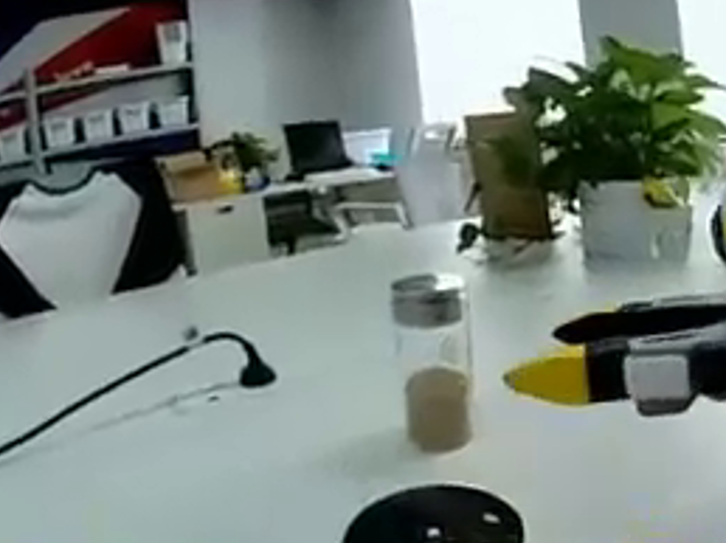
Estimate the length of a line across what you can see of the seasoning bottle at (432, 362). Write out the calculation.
Real span ≈ 5.1 cm
Edges: (400, 366), (470, 358)
Span in pixels = √((470 − 400)² + (366 − 358)²) = 70 px
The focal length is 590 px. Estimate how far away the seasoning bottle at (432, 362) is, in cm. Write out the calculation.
Depth = focal length × real span / span in pixels = 590 × 5.1 / 70 = 43.0 cm
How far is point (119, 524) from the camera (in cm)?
36.5
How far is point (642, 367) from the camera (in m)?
0.250
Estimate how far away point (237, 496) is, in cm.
39.6
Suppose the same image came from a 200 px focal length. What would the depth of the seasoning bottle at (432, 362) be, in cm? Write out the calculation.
Depth = focal length × real span / span in pixels = 200 × 5.1 / 70 = 14.6 cm
